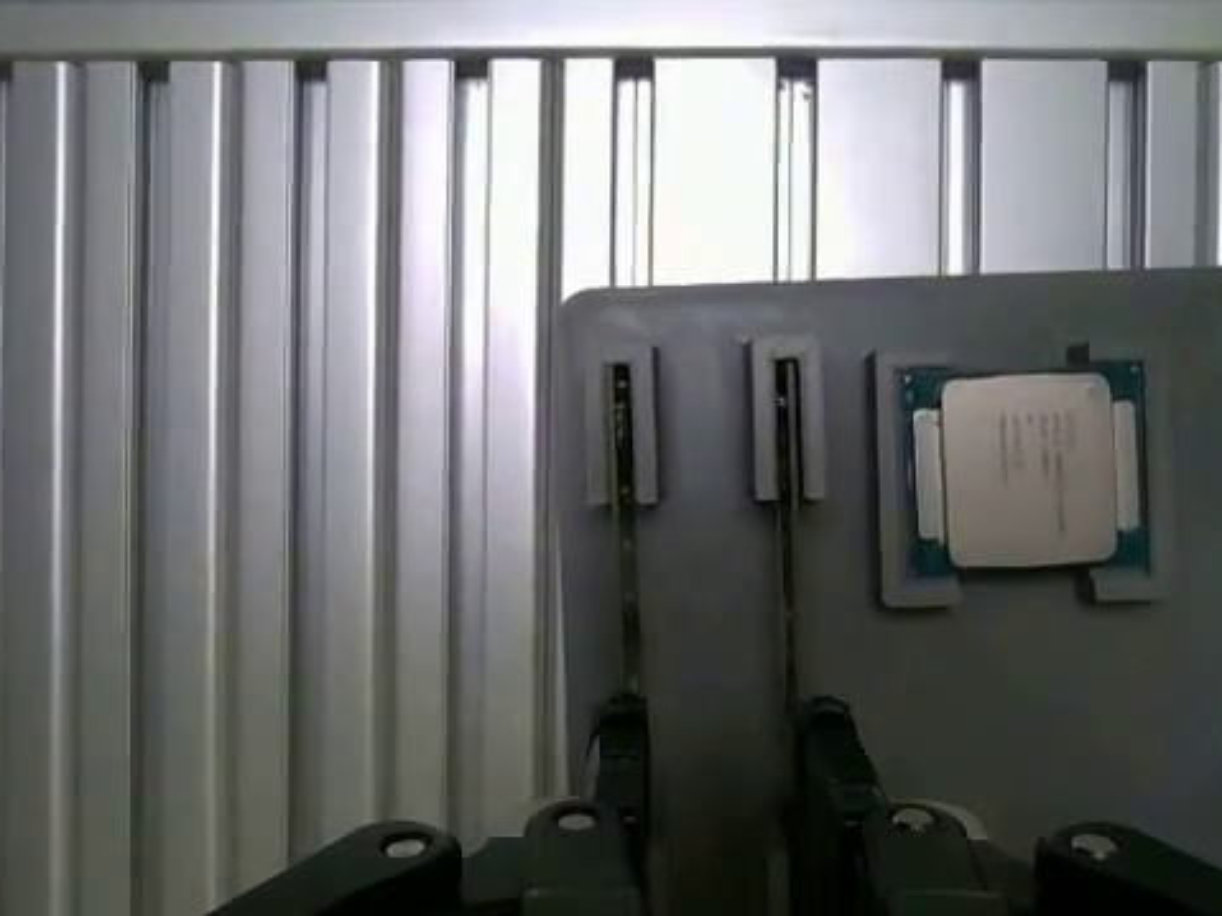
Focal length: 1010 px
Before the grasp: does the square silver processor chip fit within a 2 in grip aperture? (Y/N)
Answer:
Y
